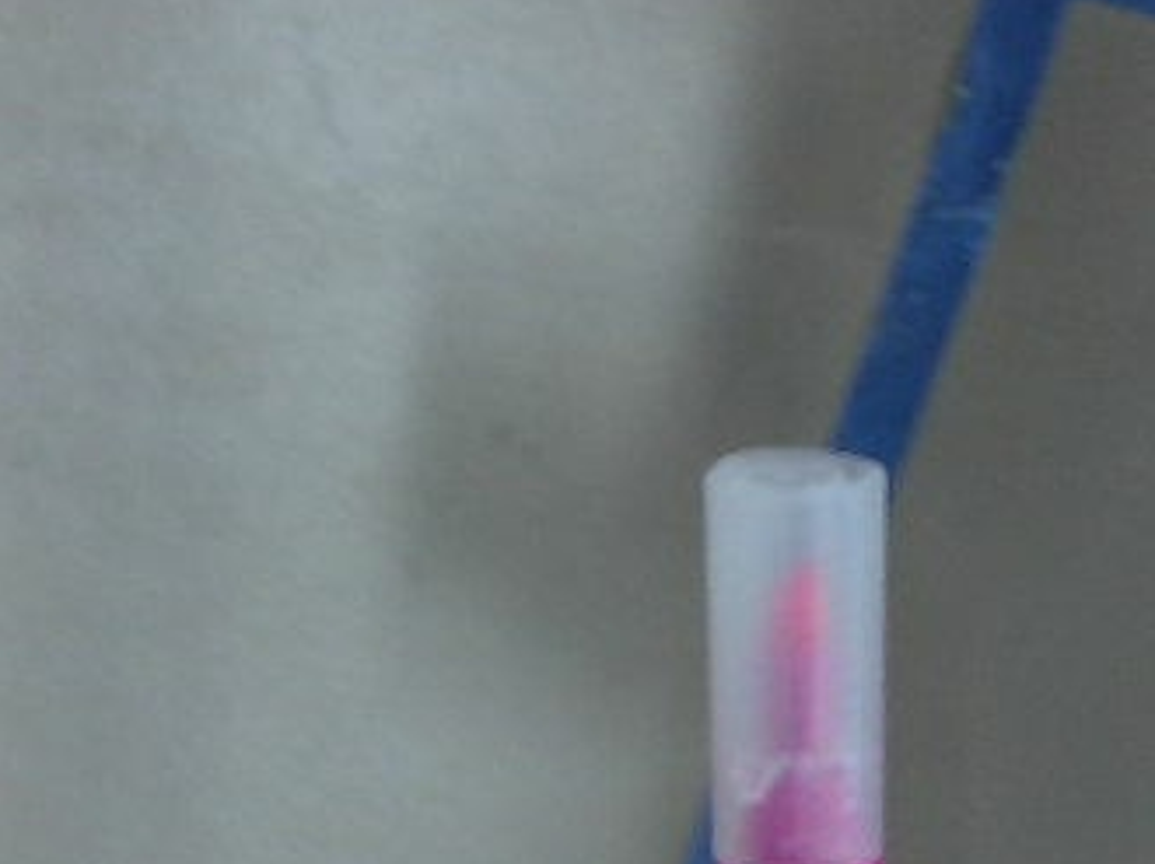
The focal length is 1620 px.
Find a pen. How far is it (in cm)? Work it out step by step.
Pixel: (796, 519)
Edges: (719, 860), (880, 860)
Size in the image = 880 - 719 = 161 px
True size ~ 1.4 cm
Depth = focal length * true size / size in the image = 1620 * 1.4 / 161 = 14.1 cm
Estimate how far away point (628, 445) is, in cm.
20.1
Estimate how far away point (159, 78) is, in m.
0.184
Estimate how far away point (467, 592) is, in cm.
20.6
